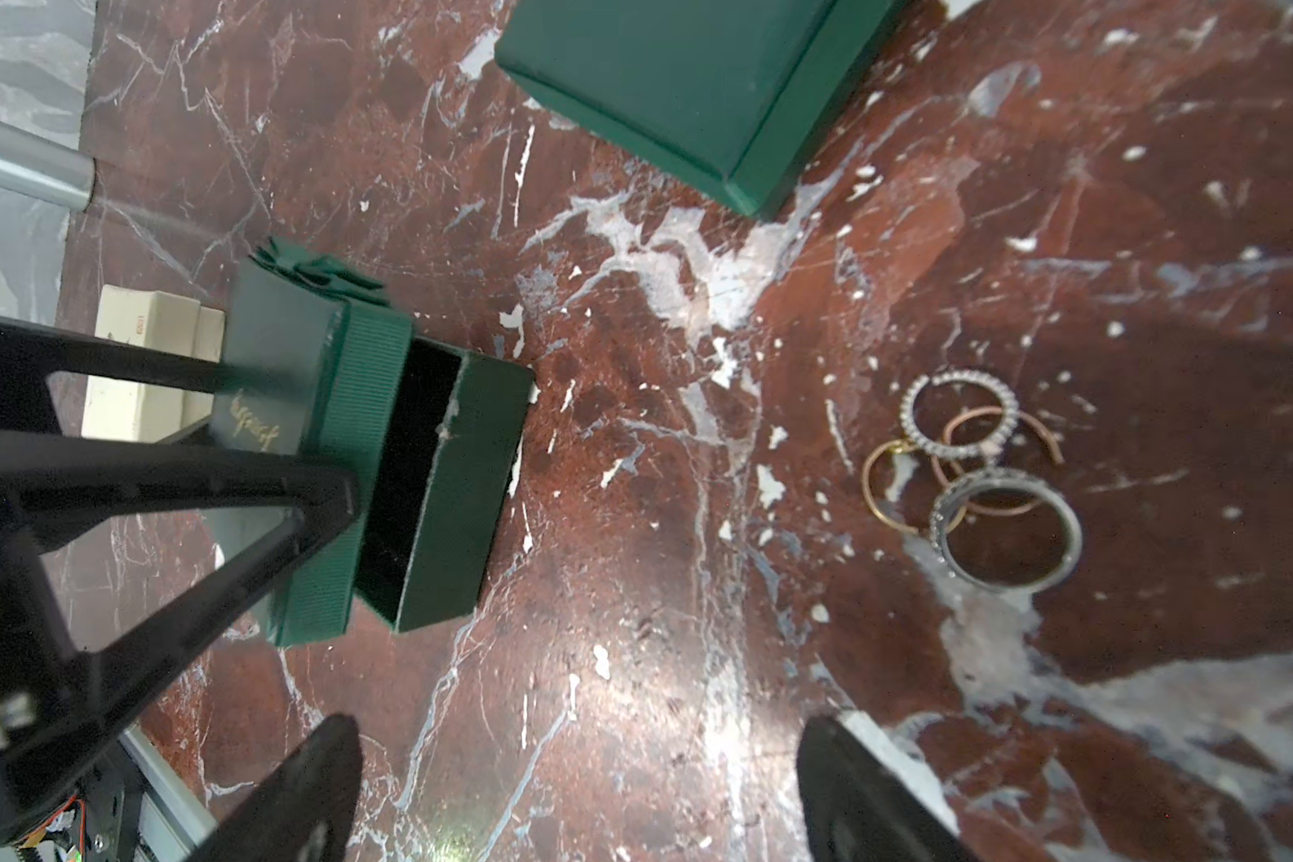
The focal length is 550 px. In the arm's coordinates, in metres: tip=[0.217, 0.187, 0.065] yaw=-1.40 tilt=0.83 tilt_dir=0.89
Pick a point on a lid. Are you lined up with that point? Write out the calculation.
Lid: pixel (308, 408)
Going straight down, the gripper lands at: (709, 660)
Error right in the image ~ -0.069 m
Error up in the image ~ 0.058 m
Image right, in the arm's axes = (cos(yaw), sin(yaw)) = (cos(-1.40), sin(-1.40)) = (0.170, -0.985)
Image up, in the arm's axes = (-sin(yaw), cos(yaw)) = (0.985, 0.170)
Move = error right * image right + error up * image up = -0.069 * (0.170, -0.985) + 0.058 * (0.985, 0.170) = (0.045, 0.078) m
New position = tip + move = (0.217, 0.187) + (0.045, 0.078) = (0.262, 0.265) m
Length of the move = sqrt(0.045**2 + 0.078**2) = 0.090 m
Lined up (within 0.02 m)? 0.090 >= 0.02, so no
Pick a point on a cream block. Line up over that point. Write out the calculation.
Cream block: pixel (141, 410)
Going straight down, the gripper lands at: (709, 660)
Error right in the image ~ -0.289 m
Error up in the image ~ 0.079 m
Image right, in the arm's axes = (cos(yaw), sin(yaw)) = (cos(-1.40), sin(-1.40)) = (0.170, -0.985)
Image up, in the arm's axes = (-sin(yaw), cos(yaw)) = (0.985, 0.170)
Move = error right * image right + error up * image up = -0.289 * (0.170, -0.985) + 0.079 * (0.985, 0.170) = (0.029, 0.298) m
New position = tip + move = (0.217, 0.187) + (0.029, 0.298) = (0.246, 0.485) m
Length of the move = sqrt(0.029**2 + 0.298**2) = 0.299 m
Already lined up (within 0.02 m)? 0.299 >= 0.02, so no
